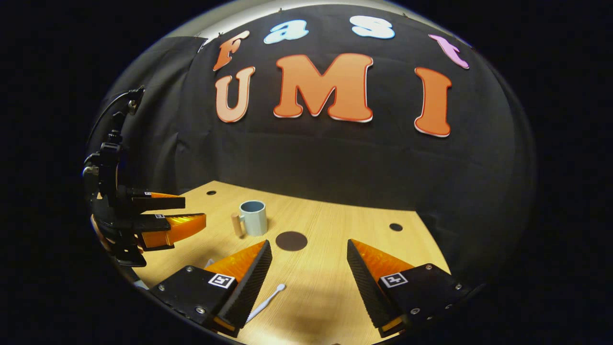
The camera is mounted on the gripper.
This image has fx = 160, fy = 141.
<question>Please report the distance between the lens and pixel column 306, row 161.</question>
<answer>approximately 58.4 centimeters</answer>
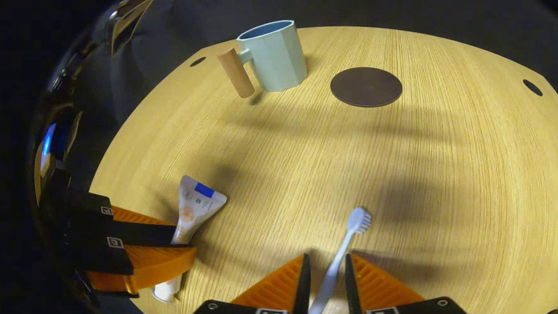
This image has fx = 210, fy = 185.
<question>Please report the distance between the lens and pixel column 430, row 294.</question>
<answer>approximately 8.2 centimeters</answer>
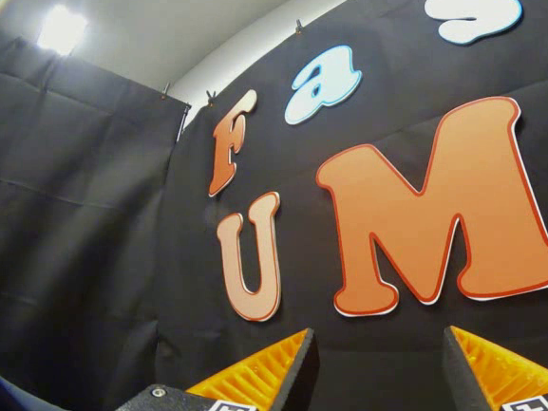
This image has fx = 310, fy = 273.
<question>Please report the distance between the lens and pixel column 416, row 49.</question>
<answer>approximately 49.9 centimeters</answer>
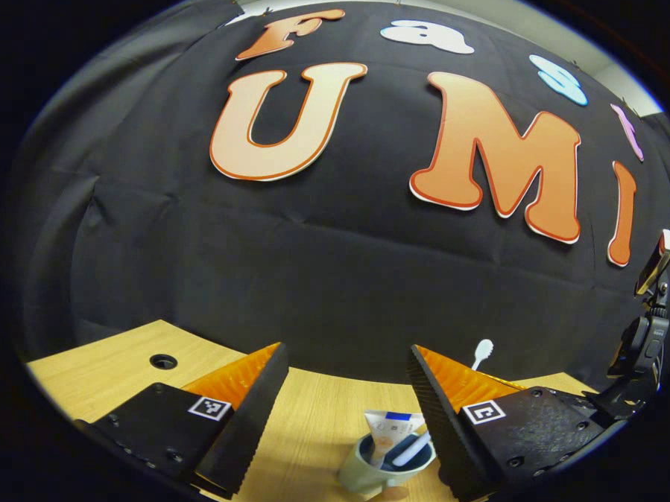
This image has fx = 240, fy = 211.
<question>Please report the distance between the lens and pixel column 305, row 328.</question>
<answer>approximately 43.5 centimeters</answer>
